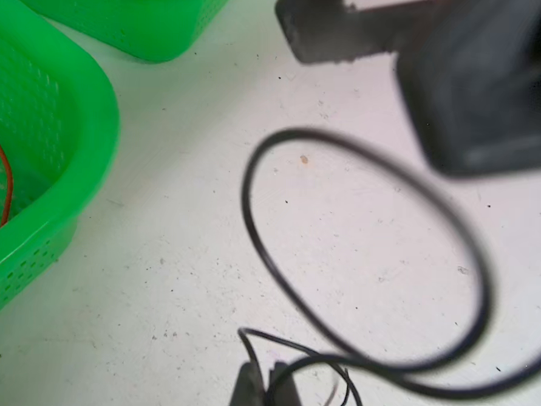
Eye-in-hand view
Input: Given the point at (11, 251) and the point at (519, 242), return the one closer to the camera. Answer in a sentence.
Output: The nearer one is the point at (11, 251).
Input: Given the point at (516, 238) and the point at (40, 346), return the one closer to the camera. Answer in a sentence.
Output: The nearer one is the point at (40, 346).
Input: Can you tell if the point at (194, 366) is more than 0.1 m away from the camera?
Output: Yes.
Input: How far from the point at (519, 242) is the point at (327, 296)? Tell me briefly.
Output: Around 0.164 m, point to point.
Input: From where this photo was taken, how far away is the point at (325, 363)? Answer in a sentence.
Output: The point at (325, 363) sits about 0.246 m away.
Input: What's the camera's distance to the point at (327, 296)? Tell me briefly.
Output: 0.272 m or so.
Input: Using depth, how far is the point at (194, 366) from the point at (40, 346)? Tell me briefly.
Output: Around 0.084 m.
